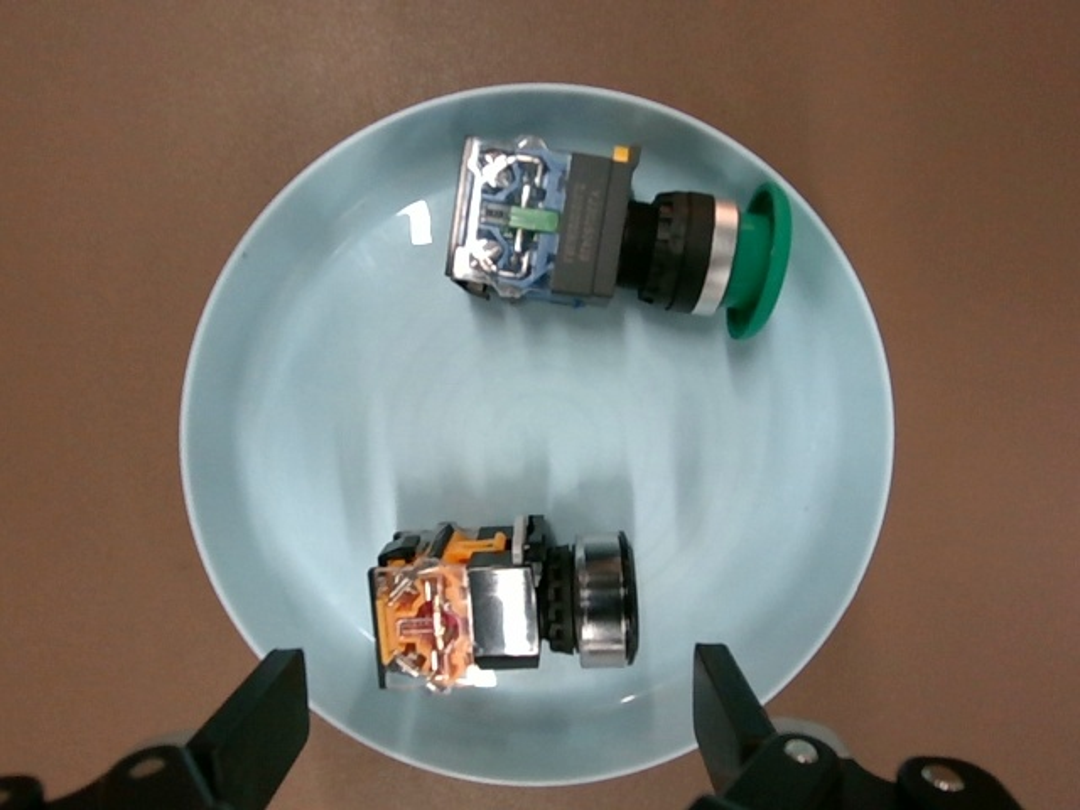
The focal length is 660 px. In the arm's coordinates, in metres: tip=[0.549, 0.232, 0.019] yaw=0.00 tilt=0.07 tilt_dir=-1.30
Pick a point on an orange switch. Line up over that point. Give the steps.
Orange switch: pixel (490, 608)
Spot straight below the gripper: (504, 659)
Error right in the image: about -0.002 m
Error up in the image: about 0.016 m
Image right, in the arm's axes = (cos(yaw), sin(yaw)) = (cos(0.00), sin(0.00)) = (1.000, 0.000)
Image up, in the arm's axes = (-sin(yaw), cos(yaw)) = (0.000, 1.000)
Move = error right * image right + error up * image up = -0.002 * (1.000, 0.000) + 0.016 * (0.000, 1.000) = (-0.002, 0.016) m
Target = tip + move = (0.549, 0.232) + (-0.002, 0.016) = (0.547, 0.248) m
Length of the move = sqrt((-0.002)^2 + 0.016^2) = 0.016 m
Lined up before moving (within 0.02 m)? 0.016 < 0.02, so yes
